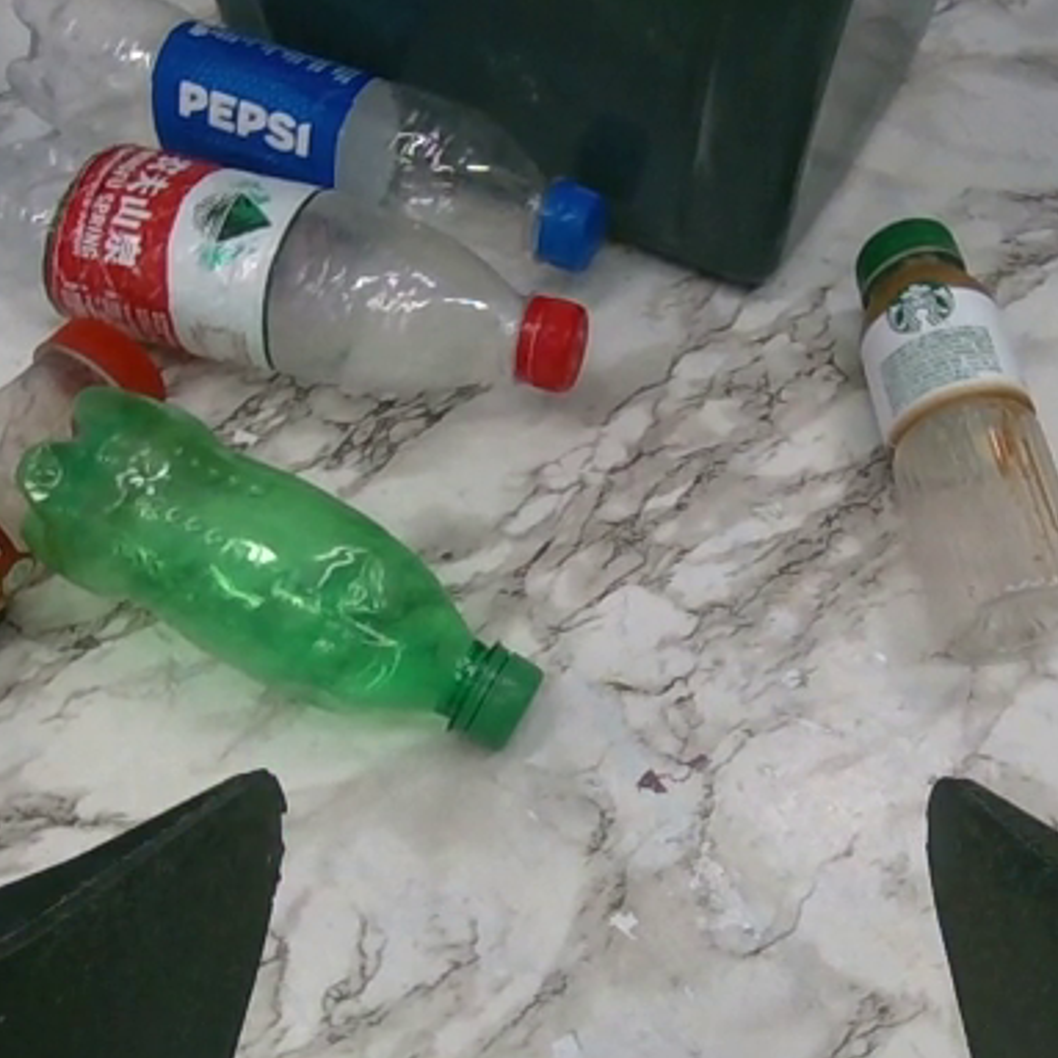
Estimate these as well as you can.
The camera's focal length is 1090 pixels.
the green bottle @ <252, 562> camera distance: 30.8 centimeters
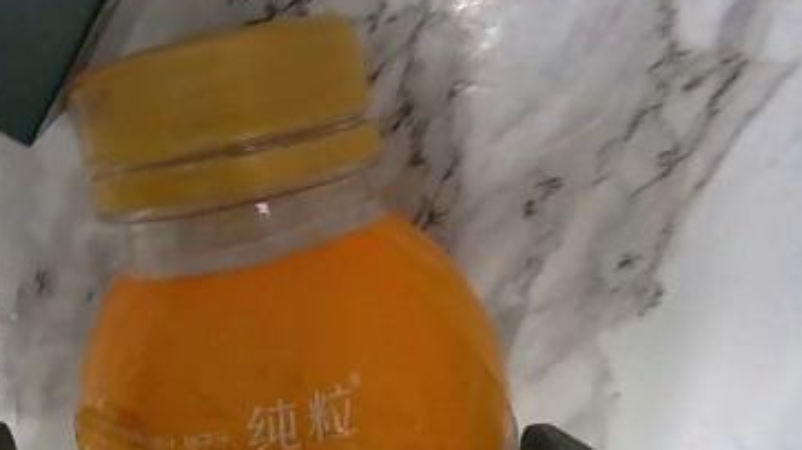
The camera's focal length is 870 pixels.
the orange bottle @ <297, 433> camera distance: 10.6 centimeters
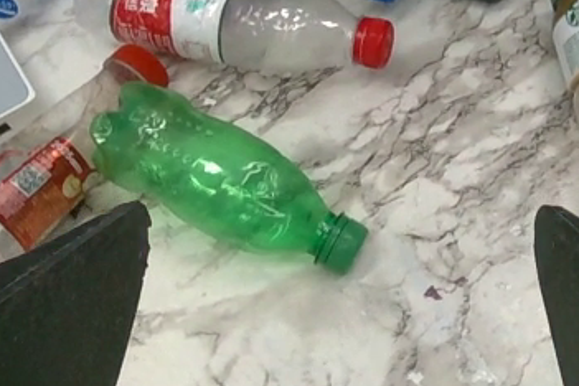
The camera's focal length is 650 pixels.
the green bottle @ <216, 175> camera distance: 33.9 centimeters
